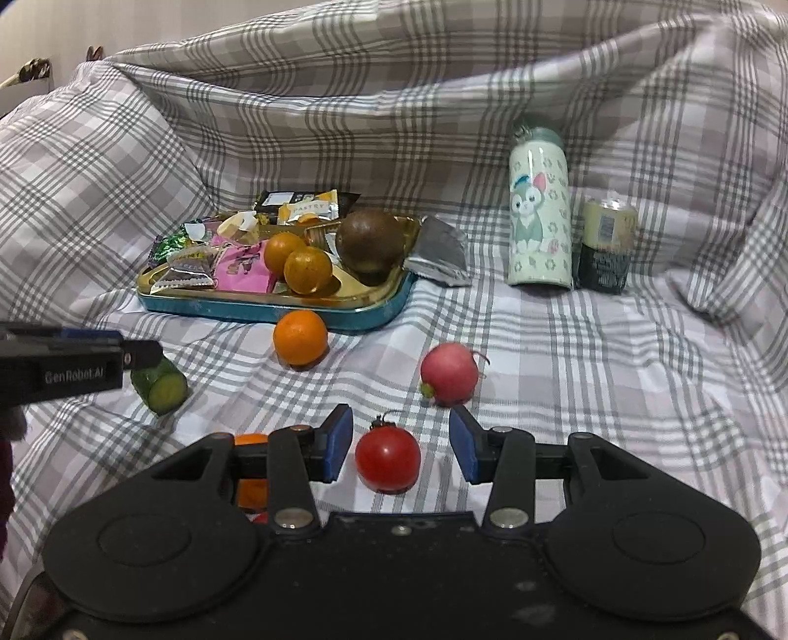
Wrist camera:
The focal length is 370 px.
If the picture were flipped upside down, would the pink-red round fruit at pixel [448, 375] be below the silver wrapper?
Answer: no
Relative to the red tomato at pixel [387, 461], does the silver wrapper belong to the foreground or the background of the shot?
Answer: the background
